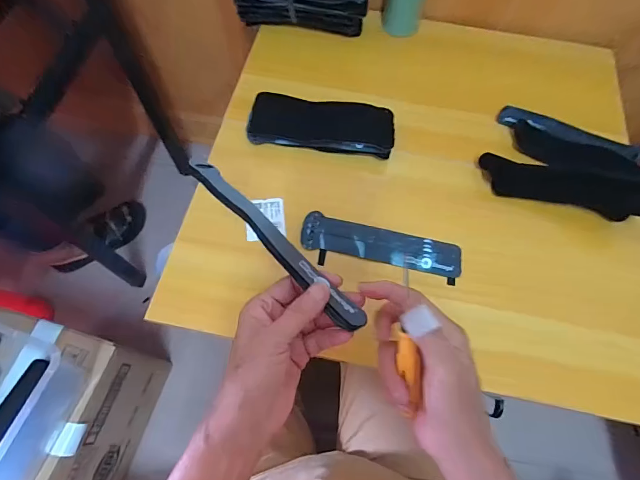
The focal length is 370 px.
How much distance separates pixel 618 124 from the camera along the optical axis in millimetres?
569

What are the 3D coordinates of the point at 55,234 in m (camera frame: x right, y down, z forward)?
(-0.542, -0.013, 0.768)

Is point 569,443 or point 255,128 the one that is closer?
point 255,128

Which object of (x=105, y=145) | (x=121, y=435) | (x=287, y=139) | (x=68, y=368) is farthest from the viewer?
(x=105, y=145)

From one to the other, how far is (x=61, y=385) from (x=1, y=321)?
0.17 m

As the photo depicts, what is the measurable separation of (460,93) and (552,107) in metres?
0.14

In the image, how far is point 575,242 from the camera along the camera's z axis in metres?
0.51

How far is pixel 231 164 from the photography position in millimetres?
535

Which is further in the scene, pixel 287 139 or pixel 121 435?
pixel 121 435

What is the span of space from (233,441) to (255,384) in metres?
0.04

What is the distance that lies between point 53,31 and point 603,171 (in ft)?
2.74

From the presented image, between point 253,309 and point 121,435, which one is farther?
point 121,435

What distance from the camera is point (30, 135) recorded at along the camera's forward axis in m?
0.61

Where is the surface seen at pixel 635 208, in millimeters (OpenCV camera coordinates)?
(400, -40, 473)

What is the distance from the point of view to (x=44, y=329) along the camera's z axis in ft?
2.04

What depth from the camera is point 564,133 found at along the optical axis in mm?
533

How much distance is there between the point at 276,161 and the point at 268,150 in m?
0.02

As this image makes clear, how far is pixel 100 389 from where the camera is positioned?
24.44 inches

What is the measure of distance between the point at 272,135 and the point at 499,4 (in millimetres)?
441

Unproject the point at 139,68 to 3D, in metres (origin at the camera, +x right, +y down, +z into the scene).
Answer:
(-0.388, -0.368, 0.804)

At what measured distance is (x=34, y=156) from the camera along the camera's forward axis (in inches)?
24.94

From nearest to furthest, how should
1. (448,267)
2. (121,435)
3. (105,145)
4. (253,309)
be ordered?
1. (253,309)
2. (448,267)
3. (121,435)
4. (105,145)

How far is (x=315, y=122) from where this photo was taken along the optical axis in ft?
1.74
